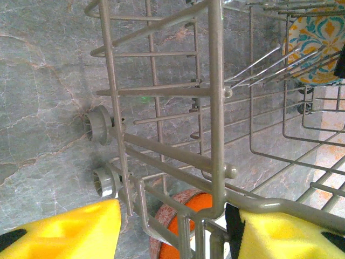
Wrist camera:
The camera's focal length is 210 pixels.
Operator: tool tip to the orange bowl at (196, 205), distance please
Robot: 5.0 inches
